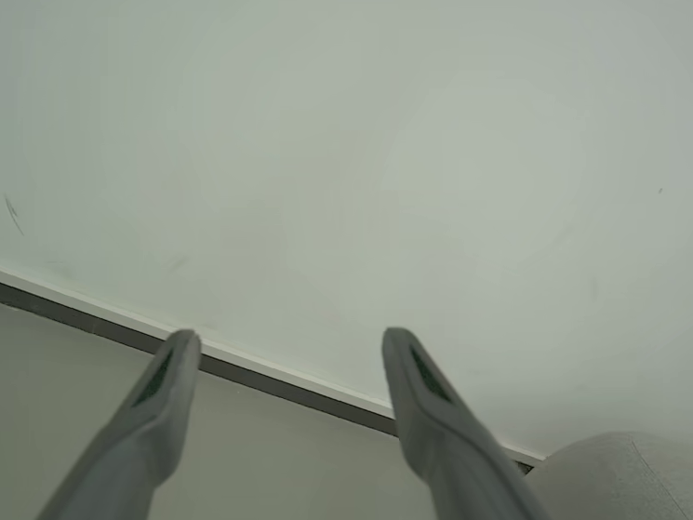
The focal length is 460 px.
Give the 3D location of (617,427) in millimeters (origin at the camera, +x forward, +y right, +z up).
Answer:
(920, 529, -329)

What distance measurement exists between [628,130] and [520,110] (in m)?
0.154

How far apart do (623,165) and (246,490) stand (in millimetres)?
710

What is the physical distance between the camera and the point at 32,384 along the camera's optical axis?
593 millimetres

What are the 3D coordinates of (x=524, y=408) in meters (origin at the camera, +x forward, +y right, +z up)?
(0.884, 0.337, -0.285)

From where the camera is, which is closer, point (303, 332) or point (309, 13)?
point (309, 13)

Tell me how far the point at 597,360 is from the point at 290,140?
2.154ft

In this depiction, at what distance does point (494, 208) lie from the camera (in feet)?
2.309

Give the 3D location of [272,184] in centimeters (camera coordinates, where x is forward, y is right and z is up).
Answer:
(65.7, -10.7, 10.7)

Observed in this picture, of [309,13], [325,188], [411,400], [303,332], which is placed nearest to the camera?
[411,400]

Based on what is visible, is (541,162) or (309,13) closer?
(309,13)

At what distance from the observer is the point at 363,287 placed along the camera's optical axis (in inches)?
29.25

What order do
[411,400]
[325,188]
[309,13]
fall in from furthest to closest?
1. [325,188]
2. [309,13]
3. [411,400]

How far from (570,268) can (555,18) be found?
1.166ft

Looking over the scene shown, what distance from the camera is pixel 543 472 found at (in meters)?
0.670

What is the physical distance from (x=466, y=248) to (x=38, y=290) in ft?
2.267

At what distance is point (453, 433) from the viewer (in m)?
0.074

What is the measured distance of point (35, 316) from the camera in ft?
2.298

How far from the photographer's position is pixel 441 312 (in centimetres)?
77.4

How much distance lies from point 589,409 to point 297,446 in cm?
56.4

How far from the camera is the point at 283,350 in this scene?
0.783 metres

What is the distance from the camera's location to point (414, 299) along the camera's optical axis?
758 millimetres

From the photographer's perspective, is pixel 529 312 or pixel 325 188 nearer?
pixel 325 188
